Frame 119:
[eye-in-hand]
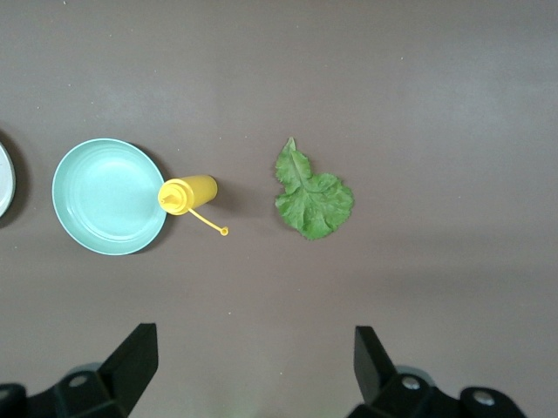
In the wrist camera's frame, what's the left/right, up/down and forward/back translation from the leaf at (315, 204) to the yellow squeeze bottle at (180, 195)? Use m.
Left: 0.184 m, then up: 0.010 m, then back: 0.138 m.
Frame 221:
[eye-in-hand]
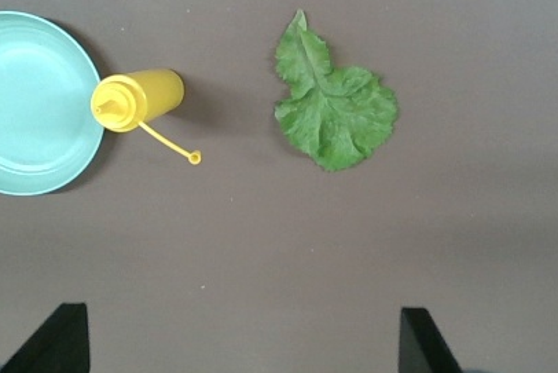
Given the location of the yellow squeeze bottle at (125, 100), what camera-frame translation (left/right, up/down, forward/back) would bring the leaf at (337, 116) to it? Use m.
Left: 0.184 m, then up: 0.010 m, then back: 0.139 m.
